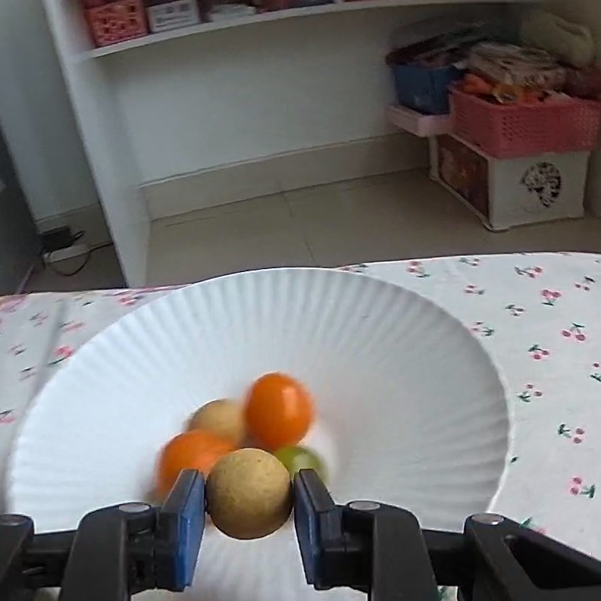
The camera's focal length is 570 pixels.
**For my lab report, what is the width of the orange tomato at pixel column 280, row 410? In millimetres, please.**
32 millimetres.

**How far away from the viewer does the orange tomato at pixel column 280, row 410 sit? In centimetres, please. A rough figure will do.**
25 centimetres.

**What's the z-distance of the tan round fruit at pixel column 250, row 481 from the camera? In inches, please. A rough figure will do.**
6 inches.

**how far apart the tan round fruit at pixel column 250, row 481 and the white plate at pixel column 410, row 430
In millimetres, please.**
113 millimetres.

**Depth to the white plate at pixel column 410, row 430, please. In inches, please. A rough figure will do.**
9 inches.

